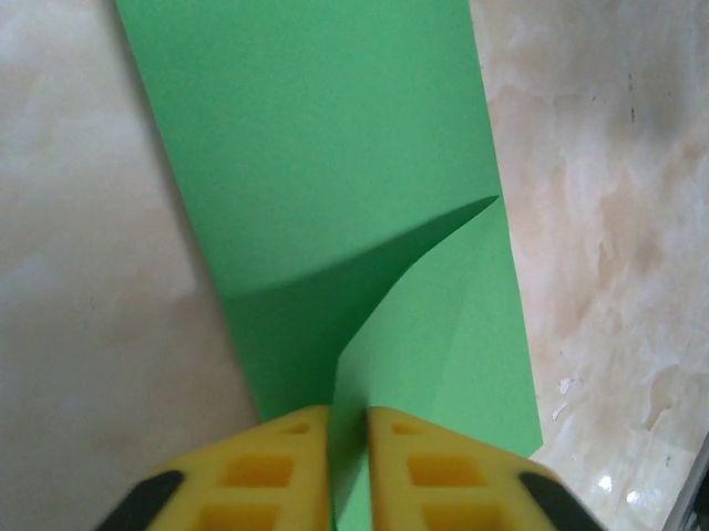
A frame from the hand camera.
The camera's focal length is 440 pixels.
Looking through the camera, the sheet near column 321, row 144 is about 10 cm away.
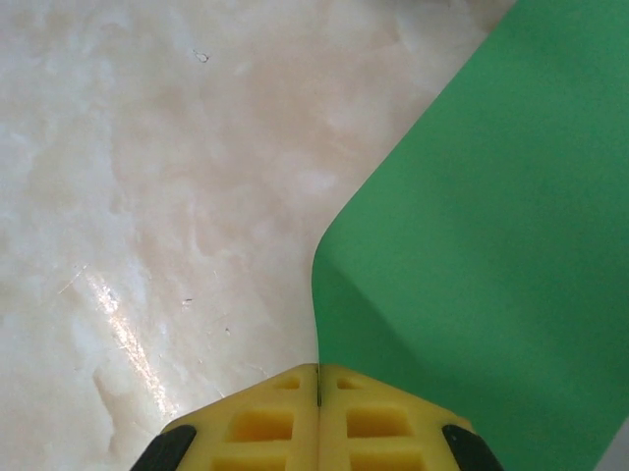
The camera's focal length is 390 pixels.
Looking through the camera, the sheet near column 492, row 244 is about 12 cm away.
